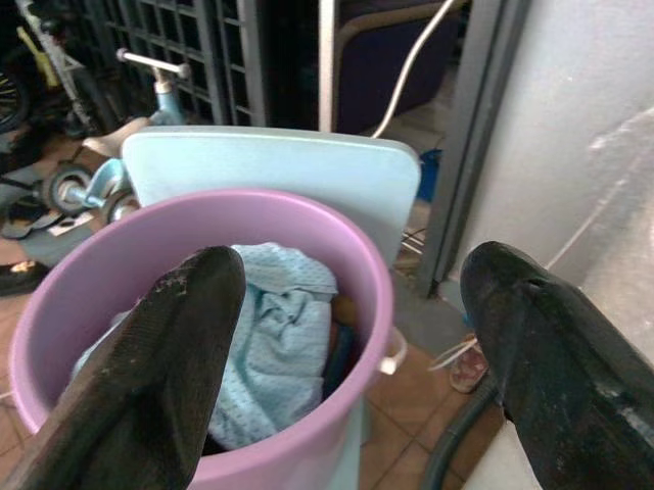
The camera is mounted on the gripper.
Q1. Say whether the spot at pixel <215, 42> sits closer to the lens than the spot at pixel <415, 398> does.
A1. No.

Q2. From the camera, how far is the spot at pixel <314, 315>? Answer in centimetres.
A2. Approximately 33.8 centimetres.

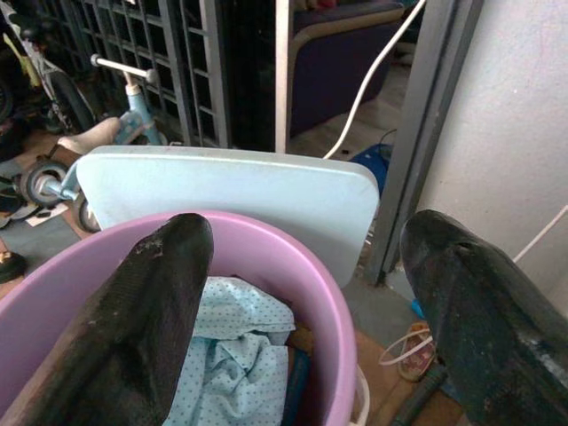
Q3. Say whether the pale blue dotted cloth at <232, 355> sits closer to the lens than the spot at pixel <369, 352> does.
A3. Yes.

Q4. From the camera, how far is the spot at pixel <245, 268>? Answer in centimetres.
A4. Approximately 37.0 centimetres.

